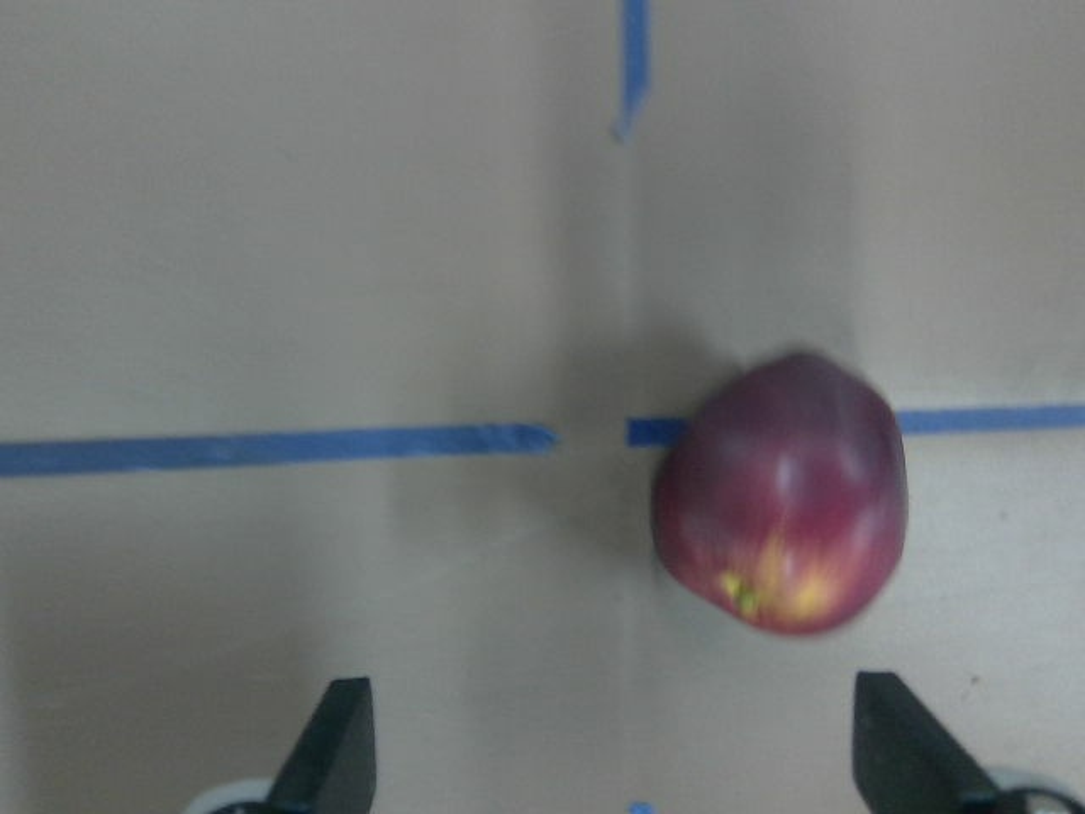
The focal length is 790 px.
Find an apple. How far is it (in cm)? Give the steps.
Pixel: (751, 521)
Edge pixels: (685, 428), (898, 561)
Size in the image = √((898 − 685)² + (561 − 428)²) = 251 px
Actual size ≈ 7.9 cm
Depth = focal length × actual size / size in the image = 790 × 7.9 / 251 = 24.9 cm
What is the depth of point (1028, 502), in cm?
33.3
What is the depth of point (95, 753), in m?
0.243
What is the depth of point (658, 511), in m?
0.276
